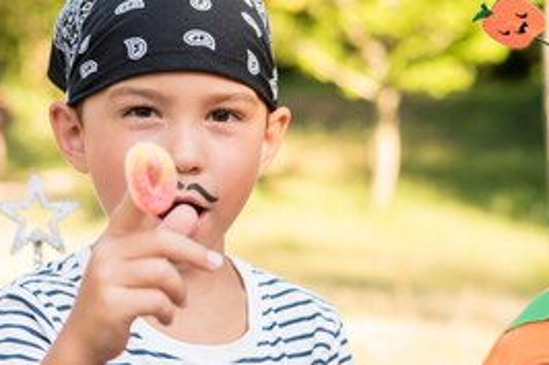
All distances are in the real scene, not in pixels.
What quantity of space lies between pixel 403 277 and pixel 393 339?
264cm

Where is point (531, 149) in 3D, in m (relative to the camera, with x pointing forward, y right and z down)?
(19.76, 3.67, -0.47)

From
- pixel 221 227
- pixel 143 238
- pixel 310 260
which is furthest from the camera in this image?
pixel 310 260

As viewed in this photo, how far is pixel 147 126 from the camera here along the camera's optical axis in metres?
2.08

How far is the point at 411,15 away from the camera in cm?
1460

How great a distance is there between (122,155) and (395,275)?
968 cm

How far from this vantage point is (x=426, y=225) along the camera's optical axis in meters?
14.5

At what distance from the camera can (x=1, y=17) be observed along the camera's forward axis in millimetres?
28553

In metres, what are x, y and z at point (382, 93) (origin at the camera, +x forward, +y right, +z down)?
(15.66, 1.22, -1.00)

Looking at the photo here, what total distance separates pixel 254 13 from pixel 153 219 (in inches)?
30.7

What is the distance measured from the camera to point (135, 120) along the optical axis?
81.9 inches

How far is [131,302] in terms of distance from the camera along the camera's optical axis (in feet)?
5.02

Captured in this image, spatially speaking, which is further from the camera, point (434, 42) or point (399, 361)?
point (434, 42)

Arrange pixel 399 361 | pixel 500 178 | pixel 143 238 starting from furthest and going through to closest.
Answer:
pixel 500 178 > pixel 399 361 > pixel 143 238

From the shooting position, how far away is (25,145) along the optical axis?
21689mm

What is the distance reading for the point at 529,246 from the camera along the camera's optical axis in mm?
13460

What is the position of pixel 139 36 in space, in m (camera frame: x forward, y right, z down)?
(2.09, -0.20, -0.22)

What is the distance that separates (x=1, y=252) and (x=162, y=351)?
416 inches

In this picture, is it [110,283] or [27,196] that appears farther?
[27,196]

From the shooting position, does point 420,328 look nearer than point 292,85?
Yes

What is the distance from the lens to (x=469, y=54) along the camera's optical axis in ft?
49.2

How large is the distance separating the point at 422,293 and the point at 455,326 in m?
1.35

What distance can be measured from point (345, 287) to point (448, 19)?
4.66 metres
